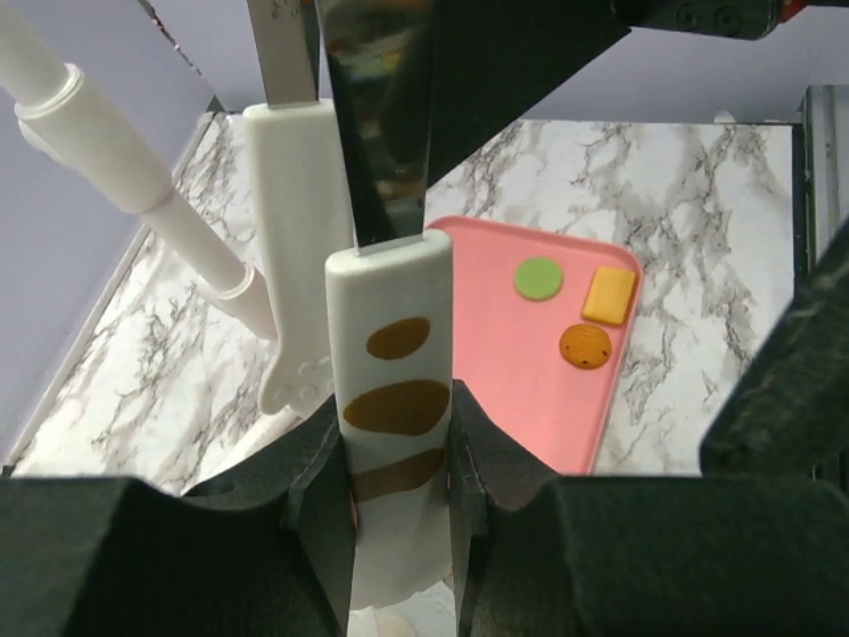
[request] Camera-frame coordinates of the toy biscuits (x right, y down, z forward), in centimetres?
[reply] 13.6, 1.9, 45.0
